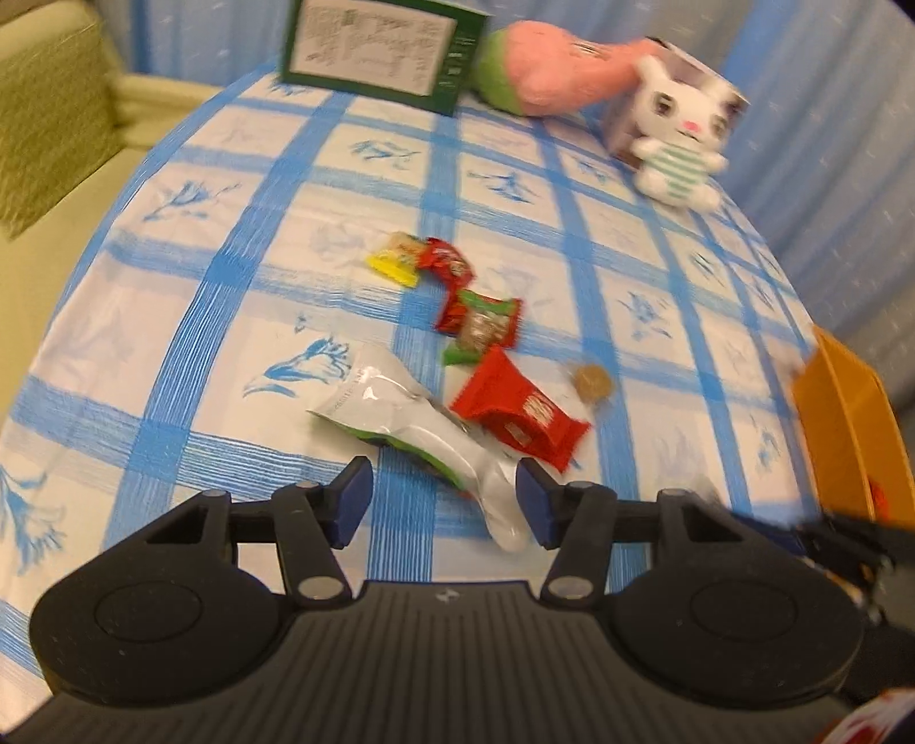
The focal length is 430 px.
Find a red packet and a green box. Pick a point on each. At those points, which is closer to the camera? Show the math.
Red packet: at (522, 415), depth ≈ 19.3 cm
Green box: at (382, 53), depth ≈ 35.0 cm
Compare the depths: 19.3 < 35.0
Answer: red packet
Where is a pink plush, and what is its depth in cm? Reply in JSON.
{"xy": [548, 63], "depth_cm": 39.8}
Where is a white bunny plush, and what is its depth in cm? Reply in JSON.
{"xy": [680, 153], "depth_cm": 40.1}
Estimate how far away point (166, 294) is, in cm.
19.9
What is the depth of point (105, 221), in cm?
20.7
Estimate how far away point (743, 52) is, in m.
0.474
